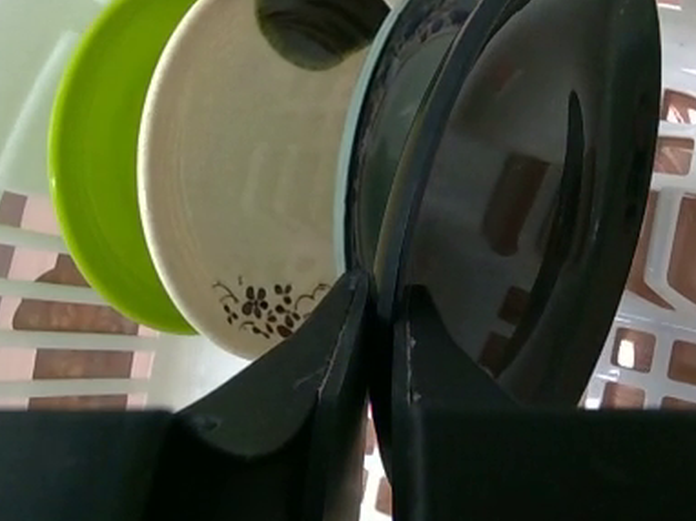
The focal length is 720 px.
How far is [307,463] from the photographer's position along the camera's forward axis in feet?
0.210

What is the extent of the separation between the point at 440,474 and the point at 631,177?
204 millimetres

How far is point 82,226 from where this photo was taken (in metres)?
0.255

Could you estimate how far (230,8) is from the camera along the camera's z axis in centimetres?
23.3

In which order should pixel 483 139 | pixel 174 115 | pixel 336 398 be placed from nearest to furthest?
pixel 336 398
pixel 483 139
pixel 174 115

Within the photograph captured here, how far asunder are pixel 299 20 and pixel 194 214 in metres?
0.082

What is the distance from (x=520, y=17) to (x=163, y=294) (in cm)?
17.6

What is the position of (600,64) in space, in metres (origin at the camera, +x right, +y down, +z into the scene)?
(0.070, -0.054, 0.189)

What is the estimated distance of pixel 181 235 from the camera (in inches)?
9.20

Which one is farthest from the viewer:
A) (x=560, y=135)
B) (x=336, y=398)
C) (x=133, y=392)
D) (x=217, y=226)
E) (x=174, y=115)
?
(x=133, y=392)

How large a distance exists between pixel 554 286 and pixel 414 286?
8.1 cm

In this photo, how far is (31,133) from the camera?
302mm

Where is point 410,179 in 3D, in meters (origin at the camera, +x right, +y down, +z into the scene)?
(0.012, -0.015, 0.132)

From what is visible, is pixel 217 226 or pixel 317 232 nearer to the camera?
pixel 217 226

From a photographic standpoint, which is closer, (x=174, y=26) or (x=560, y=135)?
(x=560, y=135)

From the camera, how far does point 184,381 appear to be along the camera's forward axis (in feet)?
1.285

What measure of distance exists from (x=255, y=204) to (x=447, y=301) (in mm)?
116

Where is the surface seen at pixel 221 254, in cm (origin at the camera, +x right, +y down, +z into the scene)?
(-4.3, -0.3, 25.4)

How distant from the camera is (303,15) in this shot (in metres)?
0.259

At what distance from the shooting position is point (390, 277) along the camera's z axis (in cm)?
13.1

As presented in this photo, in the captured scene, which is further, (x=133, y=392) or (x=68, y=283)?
(x=133, y=392)

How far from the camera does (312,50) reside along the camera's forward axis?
0.886ft
